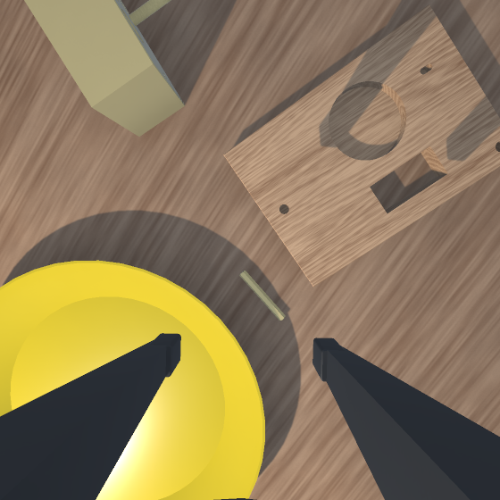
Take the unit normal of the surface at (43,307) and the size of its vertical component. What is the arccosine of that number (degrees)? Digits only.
38
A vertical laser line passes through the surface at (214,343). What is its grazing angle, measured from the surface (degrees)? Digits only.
52
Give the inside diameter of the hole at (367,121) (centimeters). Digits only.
5.1
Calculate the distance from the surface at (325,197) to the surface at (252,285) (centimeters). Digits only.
8.3
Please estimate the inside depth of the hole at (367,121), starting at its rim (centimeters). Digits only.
0.9
